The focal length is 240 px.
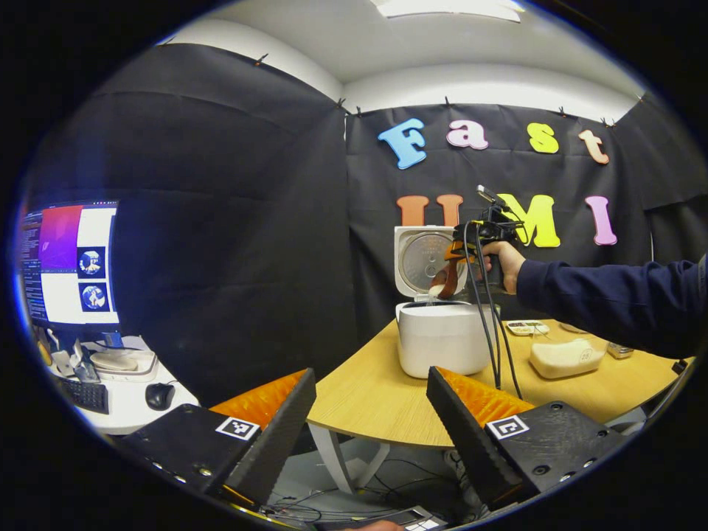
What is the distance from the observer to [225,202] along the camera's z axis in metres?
0.70

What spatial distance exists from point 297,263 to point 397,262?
1.438 ft

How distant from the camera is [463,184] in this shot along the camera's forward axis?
3.320 feet

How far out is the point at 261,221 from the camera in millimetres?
822

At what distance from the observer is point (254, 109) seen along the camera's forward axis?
2.309 feet

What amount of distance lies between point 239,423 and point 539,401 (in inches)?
19.37

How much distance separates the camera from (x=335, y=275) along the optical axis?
3.664ft

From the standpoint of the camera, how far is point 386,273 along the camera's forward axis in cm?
113.5

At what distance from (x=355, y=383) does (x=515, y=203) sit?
3.576ft

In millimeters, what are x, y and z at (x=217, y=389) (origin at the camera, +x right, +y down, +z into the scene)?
(-500, 485, 619)

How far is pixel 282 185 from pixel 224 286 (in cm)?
50.3

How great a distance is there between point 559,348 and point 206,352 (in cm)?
103.9

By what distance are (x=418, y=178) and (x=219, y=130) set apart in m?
0.96

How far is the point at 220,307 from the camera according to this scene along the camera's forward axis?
0.69 m

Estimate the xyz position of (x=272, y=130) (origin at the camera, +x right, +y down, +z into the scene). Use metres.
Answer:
(-0.364, -0.647, 0.804)

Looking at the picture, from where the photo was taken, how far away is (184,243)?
59.3cm

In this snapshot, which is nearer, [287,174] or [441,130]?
[287,174]

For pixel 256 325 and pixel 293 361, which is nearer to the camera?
pixel 256 325

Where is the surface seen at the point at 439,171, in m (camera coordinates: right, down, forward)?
(0.426, -0.550, 1.055)

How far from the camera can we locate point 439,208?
1058 millimetres

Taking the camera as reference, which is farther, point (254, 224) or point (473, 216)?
point (473, 216)
